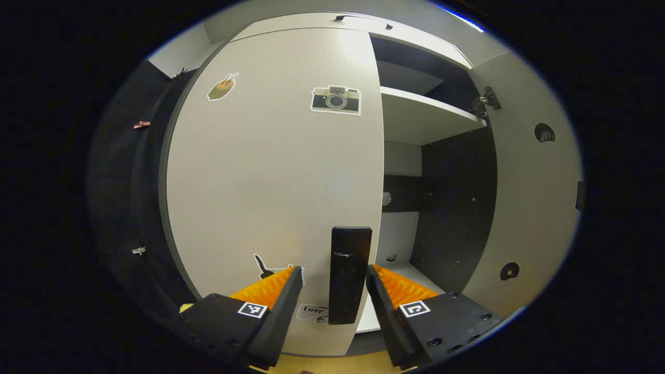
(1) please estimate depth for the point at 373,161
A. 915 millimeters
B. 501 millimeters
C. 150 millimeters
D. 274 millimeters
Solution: C.
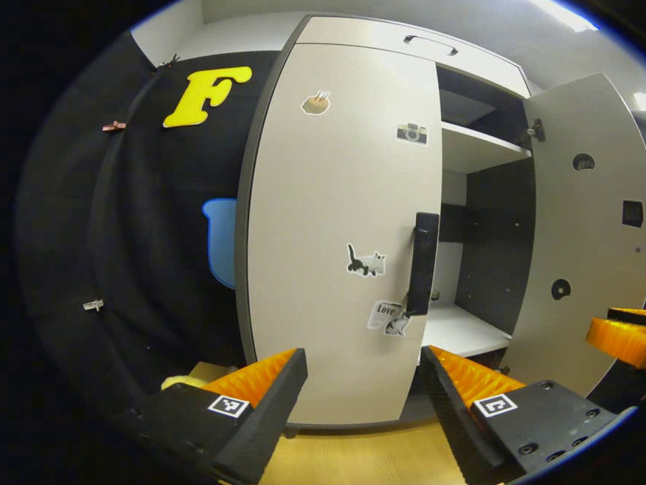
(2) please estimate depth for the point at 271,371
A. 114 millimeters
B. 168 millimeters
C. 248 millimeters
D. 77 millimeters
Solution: A.
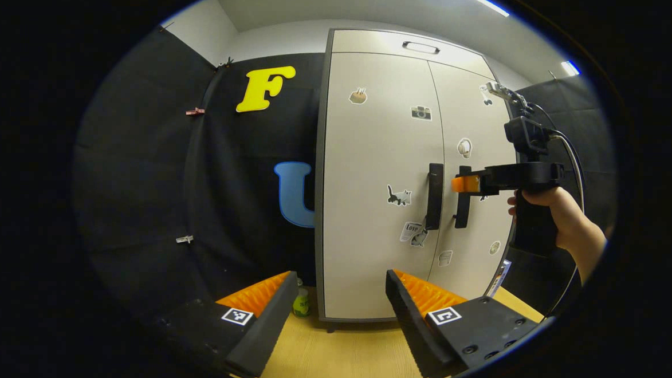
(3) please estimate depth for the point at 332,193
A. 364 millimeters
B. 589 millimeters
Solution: A.
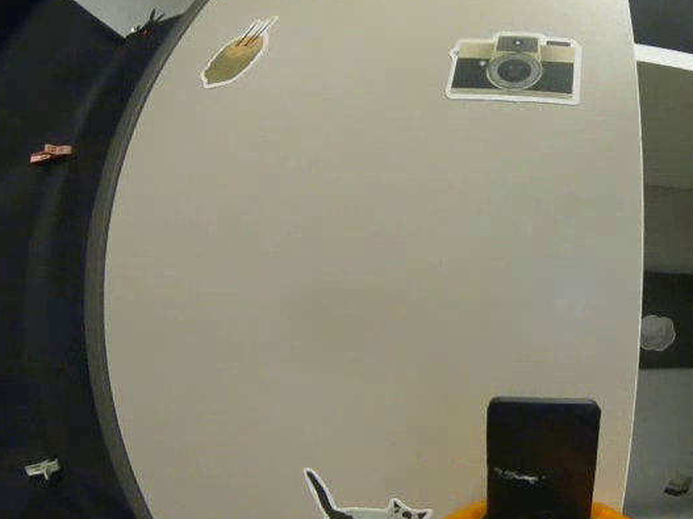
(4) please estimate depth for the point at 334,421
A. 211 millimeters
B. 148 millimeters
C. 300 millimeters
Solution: B.
